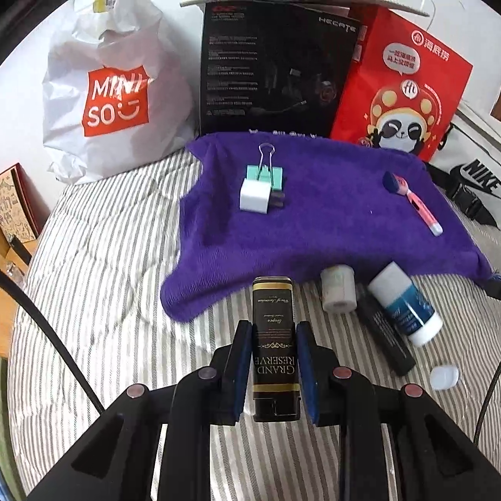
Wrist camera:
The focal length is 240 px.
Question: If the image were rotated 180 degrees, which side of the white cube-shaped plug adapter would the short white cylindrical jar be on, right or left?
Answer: left

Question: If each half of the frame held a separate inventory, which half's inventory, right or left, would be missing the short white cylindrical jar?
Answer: left

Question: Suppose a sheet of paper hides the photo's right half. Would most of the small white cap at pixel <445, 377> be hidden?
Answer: yes

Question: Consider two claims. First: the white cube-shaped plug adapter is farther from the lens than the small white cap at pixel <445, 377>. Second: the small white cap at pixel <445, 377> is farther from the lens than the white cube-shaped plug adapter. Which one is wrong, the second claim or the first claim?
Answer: the second claim

